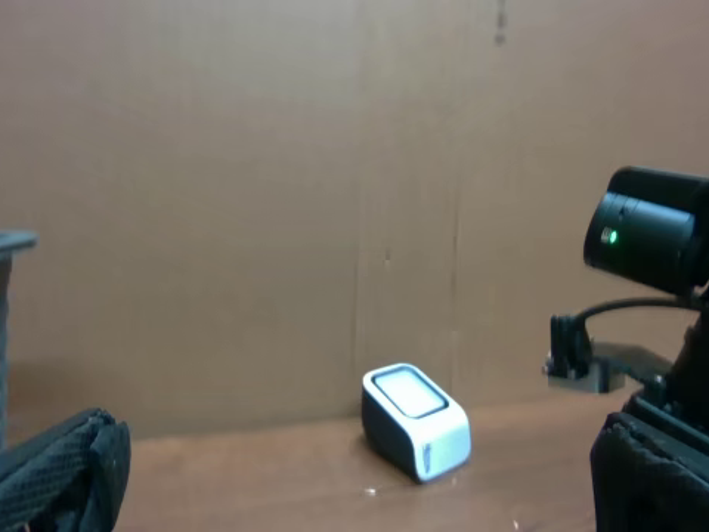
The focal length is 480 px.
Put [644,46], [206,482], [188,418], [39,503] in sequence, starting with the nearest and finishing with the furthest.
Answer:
[39,503], [206,482], [188,418], [644,46]

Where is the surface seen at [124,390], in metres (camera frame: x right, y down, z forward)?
(-0.294, 0.160, 0.607)

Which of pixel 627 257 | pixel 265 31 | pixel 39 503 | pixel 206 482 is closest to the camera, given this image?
pixel 39 503

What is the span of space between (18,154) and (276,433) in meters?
0.46

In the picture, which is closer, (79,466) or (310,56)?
(79,466)

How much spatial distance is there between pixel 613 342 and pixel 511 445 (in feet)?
0.93

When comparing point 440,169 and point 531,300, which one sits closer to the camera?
point 440,169

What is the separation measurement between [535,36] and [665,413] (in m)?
0.56

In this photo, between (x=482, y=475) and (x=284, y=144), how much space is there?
1.507 ft

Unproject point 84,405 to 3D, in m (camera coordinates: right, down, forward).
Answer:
(-0.342, 0.177, 0.599)

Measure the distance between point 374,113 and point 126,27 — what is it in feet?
1.02

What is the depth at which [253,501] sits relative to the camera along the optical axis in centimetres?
49.0

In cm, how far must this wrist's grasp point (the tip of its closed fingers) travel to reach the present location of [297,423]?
59.5

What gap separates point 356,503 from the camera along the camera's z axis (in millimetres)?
489

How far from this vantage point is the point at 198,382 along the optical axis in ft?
2.05

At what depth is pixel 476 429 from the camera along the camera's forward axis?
2.117 ft

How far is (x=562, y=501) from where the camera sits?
1.625ft

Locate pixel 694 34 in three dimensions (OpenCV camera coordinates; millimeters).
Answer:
(504, -342, 711)

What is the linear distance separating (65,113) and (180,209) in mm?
167

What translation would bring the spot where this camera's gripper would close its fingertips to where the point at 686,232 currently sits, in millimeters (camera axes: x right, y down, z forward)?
(187, -53, 173)

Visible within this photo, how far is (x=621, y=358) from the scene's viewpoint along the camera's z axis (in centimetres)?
32.6

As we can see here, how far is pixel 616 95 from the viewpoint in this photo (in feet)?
2.29

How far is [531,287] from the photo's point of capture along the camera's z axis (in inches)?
28.06

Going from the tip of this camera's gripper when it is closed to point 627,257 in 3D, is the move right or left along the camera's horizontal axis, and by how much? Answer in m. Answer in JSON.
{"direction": "right", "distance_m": 0.166}

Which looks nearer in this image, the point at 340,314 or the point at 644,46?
the point at 340,314

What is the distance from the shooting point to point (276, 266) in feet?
2.06

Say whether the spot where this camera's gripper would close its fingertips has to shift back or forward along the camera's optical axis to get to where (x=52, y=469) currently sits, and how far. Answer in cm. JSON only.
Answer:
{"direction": "back", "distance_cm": 2.1}
